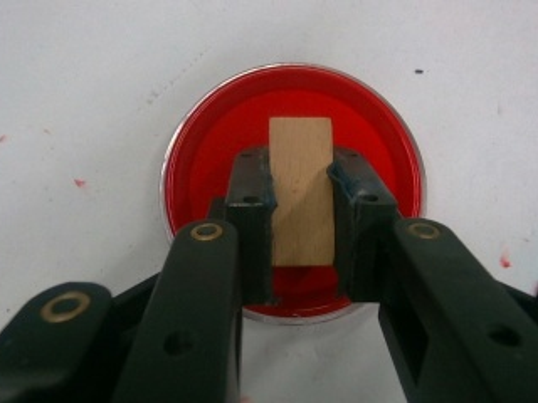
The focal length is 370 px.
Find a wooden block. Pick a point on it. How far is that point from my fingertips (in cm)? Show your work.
Where the fingertips would meet: at (293, 186), depth ≈ 10.8 cm
Wooden block: at (300, 135), depth ≈ 8.2 cm
Ahead = object depth − fingertip depth = 8.2 − 10.8 = -2.6 cm
Right of the fingertips ≈ 0.0 cm
Down from the fingertips ≈ -1.0 cm
Distance = √(ahead² + right² + down²) = √((-2.6)² + 0.0² + (-1.0)²) = 2.8 cm
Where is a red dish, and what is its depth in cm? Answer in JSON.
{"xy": [286, 89], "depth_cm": 11.5}
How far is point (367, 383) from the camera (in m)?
0.114
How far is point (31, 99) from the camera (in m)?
0.128
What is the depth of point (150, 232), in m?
0.121
